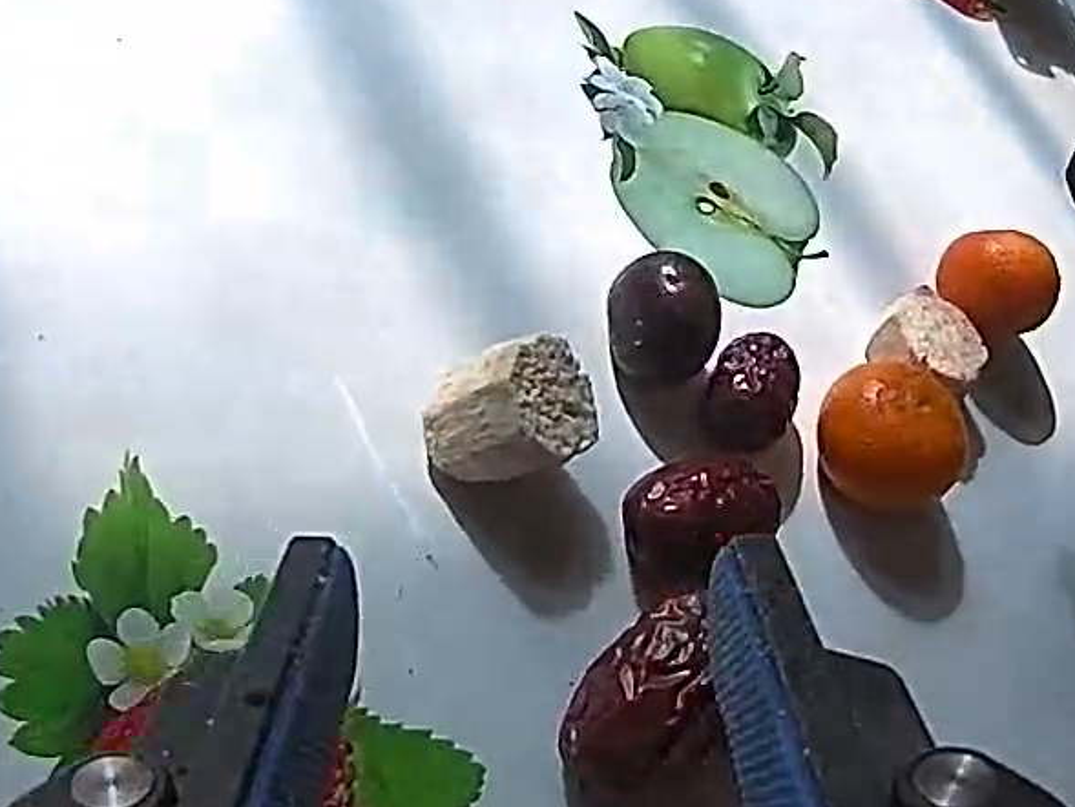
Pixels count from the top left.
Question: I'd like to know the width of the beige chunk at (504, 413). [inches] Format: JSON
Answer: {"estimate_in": 1.2}

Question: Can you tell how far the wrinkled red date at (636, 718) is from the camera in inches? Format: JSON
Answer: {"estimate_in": 6.6}

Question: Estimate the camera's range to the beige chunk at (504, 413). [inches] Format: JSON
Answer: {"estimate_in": 7.4}

